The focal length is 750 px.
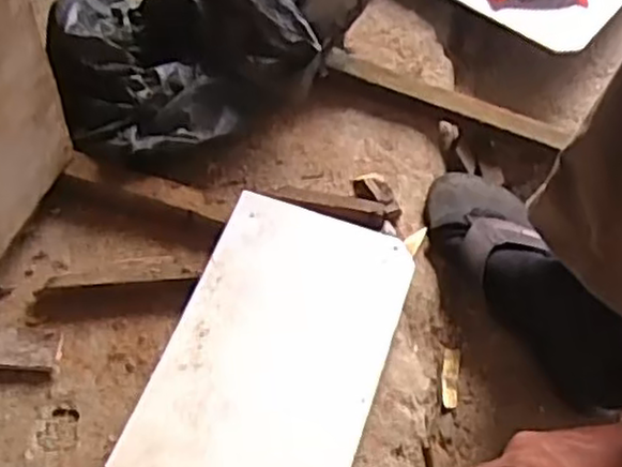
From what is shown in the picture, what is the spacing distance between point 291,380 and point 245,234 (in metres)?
0.147

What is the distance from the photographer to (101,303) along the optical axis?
65.9cm

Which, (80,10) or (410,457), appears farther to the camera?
(80,10)

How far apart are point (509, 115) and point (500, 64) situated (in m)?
0.121

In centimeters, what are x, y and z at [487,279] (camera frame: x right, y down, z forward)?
(16.0, 4.2, 67.6)

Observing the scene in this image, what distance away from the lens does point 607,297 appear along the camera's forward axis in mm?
581

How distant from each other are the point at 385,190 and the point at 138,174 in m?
0.234

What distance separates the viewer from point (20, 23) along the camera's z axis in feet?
1.905

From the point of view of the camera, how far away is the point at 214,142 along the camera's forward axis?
2.385ft

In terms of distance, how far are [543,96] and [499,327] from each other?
1.150 feet

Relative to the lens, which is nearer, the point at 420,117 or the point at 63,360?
the point at 63,360

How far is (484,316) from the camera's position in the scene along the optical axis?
674 millimetres

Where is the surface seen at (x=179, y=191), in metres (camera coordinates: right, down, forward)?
(-0.122, -0.038, 0.706)

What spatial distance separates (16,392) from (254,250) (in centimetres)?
23.1

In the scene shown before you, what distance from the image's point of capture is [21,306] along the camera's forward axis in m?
0.665

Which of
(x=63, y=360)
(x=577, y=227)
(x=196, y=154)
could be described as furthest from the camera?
(x=196, y=154)

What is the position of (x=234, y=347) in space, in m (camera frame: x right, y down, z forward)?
(-0.063, 0.095, 0.621)

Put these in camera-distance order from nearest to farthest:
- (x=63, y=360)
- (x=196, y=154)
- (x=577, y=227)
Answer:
(x=577, y=227) < (x=63, y=360) < (x=196, y=154)

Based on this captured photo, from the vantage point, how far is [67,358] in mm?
635

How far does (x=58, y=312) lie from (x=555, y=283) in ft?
1.427

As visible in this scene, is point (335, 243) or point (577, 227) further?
point (335, 243)

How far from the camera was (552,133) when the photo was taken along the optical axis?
78.0cm

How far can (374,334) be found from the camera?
63.6 cm
